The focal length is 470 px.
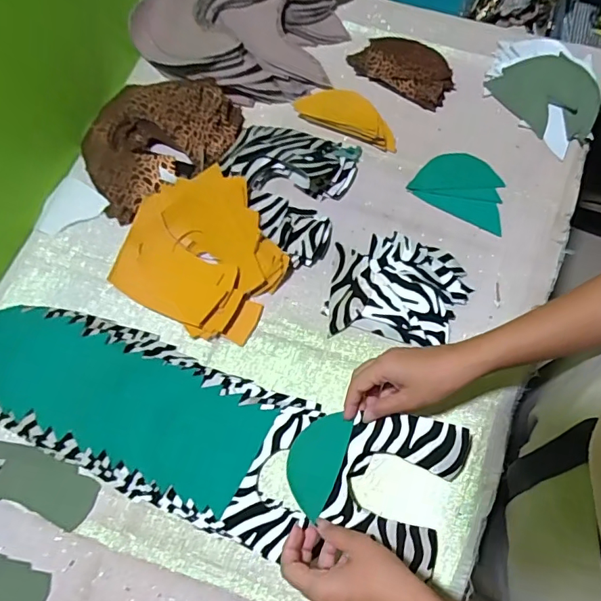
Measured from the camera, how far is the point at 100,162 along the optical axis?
0.66m

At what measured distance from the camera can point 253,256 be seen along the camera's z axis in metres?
0.56

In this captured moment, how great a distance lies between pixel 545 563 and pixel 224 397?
1.144ft

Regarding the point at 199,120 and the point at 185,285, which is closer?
the point at 185,285

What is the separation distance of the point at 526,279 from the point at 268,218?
308 mm

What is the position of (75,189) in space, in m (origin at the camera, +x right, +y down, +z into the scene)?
(-0.264, -0.128, 0.666)

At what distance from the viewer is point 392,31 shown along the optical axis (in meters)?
0.67

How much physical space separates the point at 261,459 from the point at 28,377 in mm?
278

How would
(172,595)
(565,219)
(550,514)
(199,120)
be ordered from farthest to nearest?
(199,120)
(565,219)
(172,595)
(550,514)

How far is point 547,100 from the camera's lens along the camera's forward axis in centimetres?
58.6

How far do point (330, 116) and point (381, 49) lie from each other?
0.419 feet

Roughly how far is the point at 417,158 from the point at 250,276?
0.26 m

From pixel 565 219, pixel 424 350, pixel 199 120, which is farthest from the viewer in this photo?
pixel 199 120

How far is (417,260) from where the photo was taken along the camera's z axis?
534 millimetres

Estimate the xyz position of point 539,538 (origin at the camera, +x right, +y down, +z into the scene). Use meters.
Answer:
(0.192, 0.191, 0.331)

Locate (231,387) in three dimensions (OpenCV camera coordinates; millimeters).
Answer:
(-68, 98, 527)

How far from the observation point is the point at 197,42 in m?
0.68

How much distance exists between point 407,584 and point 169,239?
0.45 meters

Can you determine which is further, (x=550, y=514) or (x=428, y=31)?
(x=428, y=31)

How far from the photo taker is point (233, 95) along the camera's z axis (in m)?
0.68

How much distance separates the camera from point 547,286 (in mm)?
513

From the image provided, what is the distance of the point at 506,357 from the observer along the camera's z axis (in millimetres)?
381
